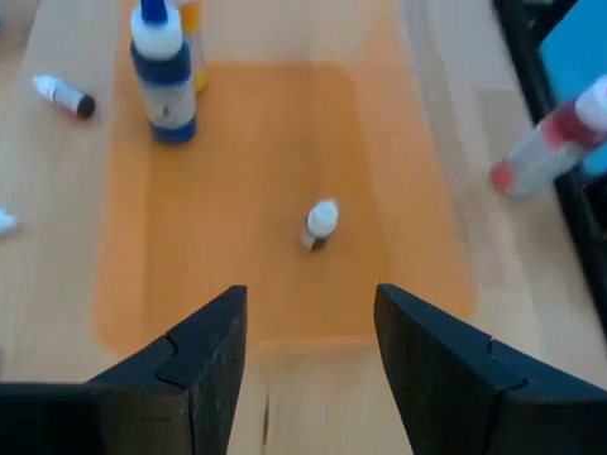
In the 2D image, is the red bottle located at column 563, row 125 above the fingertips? yes
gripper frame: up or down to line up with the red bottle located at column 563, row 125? up
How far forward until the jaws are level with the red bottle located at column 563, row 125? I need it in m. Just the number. 0.165
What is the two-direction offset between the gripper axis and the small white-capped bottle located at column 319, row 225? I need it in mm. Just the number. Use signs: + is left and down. -23, 26
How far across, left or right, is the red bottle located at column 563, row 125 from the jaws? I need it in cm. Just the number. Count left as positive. -17.7
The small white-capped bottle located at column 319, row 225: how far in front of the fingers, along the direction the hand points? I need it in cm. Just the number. 13.9
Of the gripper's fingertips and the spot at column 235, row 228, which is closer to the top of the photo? the spot at column 235, row 228
